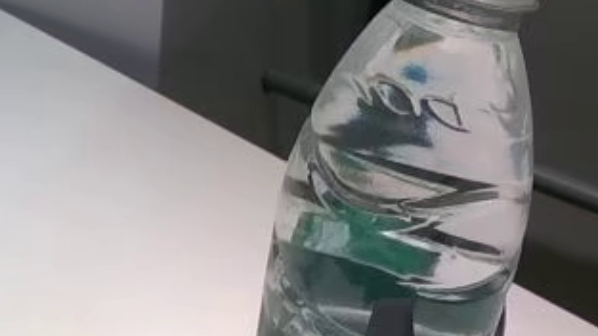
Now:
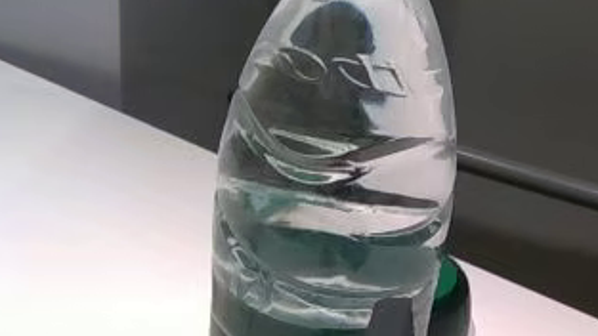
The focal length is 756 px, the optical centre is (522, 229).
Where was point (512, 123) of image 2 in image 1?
[542, 129]
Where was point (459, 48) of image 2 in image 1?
hidden
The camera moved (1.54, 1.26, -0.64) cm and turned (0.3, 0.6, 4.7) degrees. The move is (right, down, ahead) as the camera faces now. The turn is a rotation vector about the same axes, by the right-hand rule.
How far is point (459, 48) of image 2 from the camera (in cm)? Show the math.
Match in image 1: hidden, so can't triangulate
Depth by eye: about 86.7 cm
